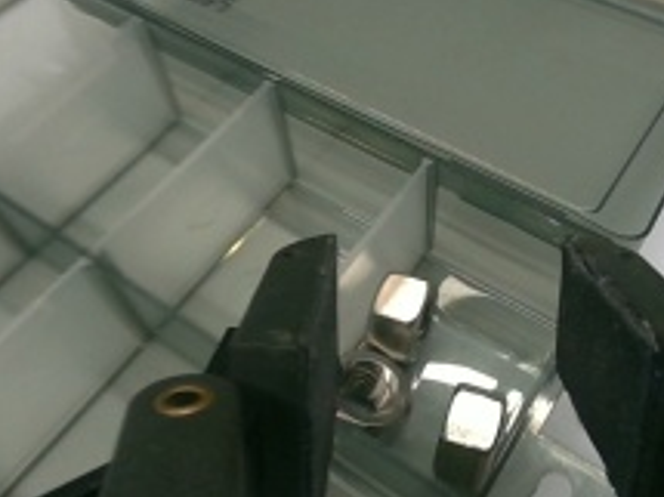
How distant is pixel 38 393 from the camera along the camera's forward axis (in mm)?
158

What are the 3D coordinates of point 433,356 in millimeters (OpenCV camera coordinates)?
(27, 28, 172)

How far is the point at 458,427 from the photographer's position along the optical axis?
122mm

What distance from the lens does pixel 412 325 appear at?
0.137 metres

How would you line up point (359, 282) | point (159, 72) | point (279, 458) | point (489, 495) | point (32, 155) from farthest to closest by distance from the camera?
point (159, 72) > point (32, 155) > point (359, 282) > point (489, 495) > point (279, 458)

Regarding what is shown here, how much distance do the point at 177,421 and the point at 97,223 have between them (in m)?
0.155

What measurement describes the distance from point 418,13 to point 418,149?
10.6 centimetres

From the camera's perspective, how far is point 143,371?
17.8cm

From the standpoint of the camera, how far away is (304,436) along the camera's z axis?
0.237 feet

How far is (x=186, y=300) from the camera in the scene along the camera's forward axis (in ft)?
0.623

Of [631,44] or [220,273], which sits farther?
[631,44]

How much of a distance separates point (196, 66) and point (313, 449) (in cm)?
15.4

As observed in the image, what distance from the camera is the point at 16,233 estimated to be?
191 millimetres

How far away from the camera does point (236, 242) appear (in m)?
0.197

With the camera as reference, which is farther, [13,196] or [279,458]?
[13,196]

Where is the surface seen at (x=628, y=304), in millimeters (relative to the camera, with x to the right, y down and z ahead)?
(35, 7, 77)
